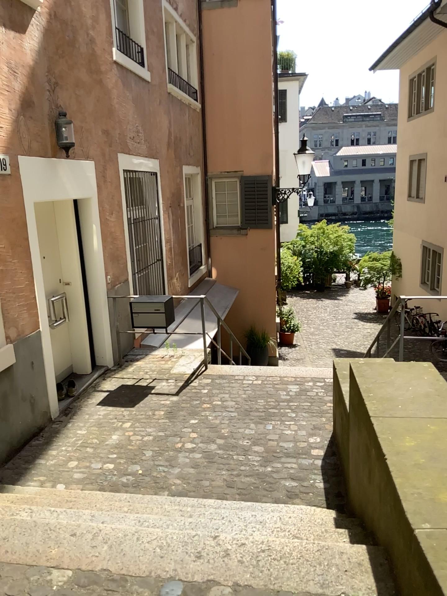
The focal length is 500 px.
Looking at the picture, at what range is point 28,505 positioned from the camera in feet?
8.32

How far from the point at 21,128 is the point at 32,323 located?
5.42 ft

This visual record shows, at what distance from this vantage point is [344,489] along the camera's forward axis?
3445mm

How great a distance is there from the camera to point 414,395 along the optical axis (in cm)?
259

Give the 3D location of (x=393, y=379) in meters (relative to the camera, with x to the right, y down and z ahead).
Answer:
(0.96, 0.47, 2.82)

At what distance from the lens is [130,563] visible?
78.6 inches

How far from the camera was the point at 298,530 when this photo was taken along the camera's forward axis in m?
2.30

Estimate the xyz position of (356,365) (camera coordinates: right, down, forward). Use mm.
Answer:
(811, 426, 3045)

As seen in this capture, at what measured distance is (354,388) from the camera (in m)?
2.86

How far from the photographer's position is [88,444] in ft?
13.8

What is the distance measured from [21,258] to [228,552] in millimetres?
3032

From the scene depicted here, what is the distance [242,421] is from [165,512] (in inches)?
81.4

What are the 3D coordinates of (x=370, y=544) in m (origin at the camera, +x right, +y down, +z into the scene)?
(0.65, 1.11, 2.22)

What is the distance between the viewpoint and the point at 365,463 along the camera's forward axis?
2.44 meters

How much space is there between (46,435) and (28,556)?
2.44 m

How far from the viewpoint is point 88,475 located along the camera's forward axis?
147 inches

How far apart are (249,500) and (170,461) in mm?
829

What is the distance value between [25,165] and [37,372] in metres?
1.87
